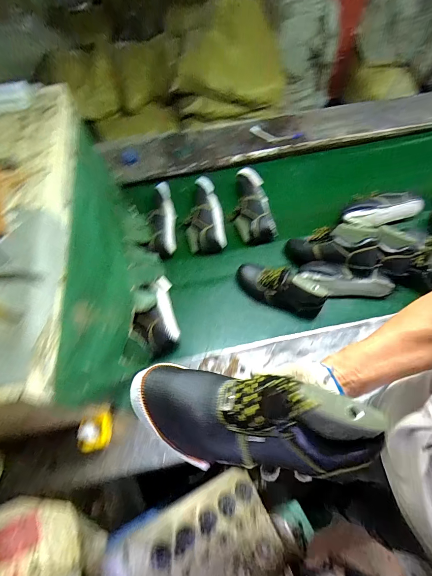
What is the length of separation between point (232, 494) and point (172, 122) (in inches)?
84.32

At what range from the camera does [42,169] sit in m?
0.638

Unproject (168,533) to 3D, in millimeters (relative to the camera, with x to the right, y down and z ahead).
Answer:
(-92, 470, 542)

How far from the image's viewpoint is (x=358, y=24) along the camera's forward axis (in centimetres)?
172.5

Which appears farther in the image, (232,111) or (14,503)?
(232,111)

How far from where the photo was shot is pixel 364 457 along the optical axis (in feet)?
1.054

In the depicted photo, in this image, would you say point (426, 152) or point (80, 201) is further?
point (426, 152)

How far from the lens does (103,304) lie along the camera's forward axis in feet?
2.287

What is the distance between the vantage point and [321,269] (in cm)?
84.2

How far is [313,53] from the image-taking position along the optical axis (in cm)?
162.6

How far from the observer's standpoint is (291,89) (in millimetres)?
1781

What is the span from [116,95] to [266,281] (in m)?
1.663

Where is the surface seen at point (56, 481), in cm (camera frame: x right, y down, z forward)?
(-36.7, 44.7, 65.3)

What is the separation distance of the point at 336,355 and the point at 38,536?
0.748m

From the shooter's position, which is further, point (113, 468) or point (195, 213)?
point (195, 213)

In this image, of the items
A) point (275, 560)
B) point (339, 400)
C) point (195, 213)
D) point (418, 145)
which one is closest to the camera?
point (339, 400)

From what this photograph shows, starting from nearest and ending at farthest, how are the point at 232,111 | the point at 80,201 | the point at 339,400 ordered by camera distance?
1. the point at 339,400
2. the point at 80,201
3. the point at 232,111

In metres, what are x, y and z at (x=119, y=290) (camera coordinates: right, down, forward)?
(-0.263, 0.006, 0.769)

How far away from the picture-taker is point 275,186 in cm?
119.6

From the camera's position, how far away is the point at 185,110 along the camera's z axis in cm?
180.1

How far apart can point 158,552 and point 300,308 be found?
63.8cm

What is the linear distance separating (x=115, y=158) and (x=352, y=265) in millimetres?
968

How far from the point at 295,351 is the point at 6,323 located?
2.085 ft
